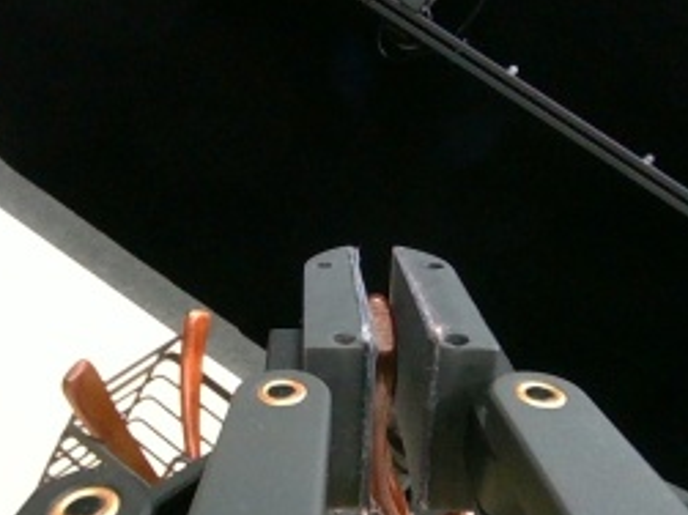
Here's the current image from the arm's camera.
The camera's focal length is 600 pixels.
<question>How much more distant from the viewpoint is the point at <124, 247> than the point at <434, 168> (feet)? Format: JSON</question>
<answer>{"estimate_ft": 1.0}</answer>
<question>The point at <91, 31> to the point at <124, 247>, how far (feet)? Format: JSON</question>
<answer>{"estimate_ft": 1.8}</answer>
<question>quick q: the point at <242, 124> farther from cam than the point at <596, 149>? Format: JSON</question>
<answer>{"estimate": true}</answer>
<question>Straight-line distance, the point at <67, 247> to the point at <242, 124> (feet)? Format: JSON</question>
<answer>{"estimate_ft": 2.0}</answer>
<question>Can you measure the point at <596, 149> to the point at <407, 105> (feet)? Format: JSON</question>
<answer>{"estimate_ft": 1.3}</answer>
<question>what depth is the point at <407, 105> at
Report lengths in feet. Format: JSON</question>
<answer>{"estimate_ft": 4.2}</answer>
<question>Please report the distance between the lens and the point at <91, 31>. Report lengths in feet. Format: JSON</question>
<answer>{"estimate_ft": 4.6}</answer>
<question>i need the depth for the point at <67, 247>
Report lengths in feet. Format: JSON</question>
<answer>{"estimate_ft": 5.1}</answer>
